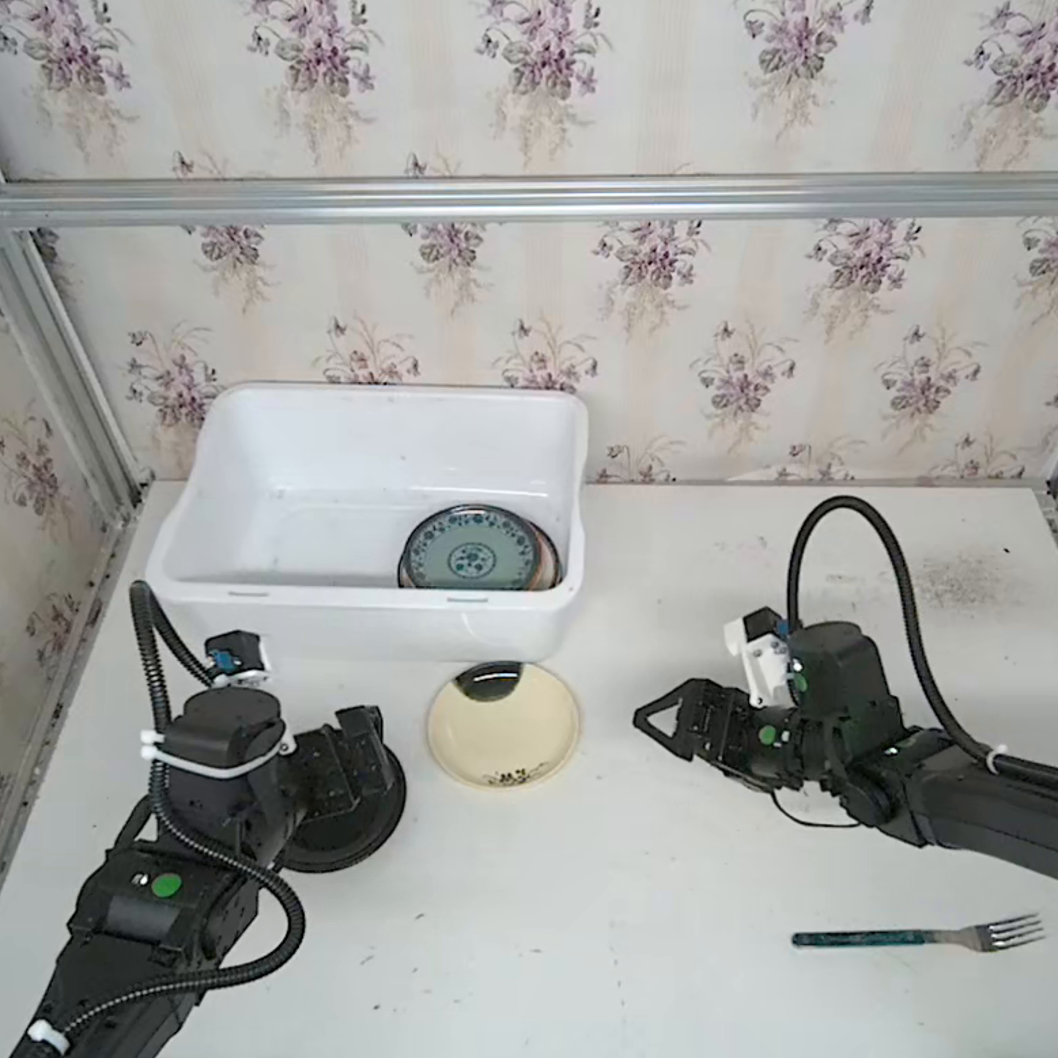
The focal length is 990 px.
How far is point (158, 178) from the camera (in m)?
1.029
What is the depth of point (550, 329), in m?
1.148
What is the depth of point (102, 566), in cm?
121.0
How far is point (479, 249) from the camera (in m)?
1.083
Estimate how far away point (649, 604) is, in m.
1.128
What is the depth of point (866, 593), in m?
1.142
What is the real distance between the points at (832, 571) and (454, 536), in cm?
44.2
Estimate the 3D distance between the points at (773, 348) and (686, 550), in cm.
25.7
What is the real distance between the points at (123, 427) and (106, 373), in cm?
6.8
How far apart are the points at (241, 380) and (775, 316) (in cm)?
63.2
